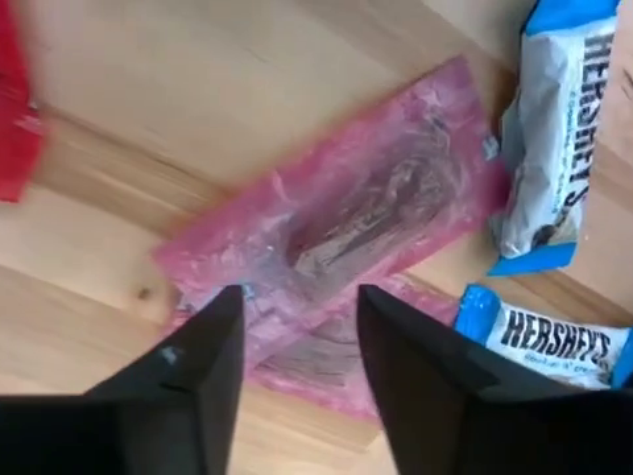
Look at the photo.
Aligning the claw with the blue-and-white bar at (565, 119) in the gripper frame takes 7.4 cm right and 4.4 cm up.
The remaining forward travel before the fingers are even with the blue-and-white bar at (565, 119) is 3.1 cm.
